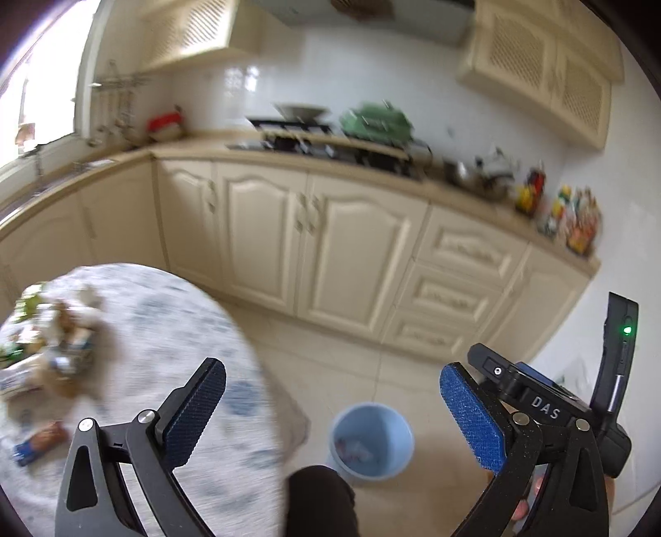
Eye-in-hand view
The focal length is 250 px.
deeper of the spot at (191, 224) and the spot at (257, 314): The spot at (257, 314).
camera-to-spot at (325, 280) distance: 112 cm.
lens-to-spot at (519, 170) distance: 102 cm.
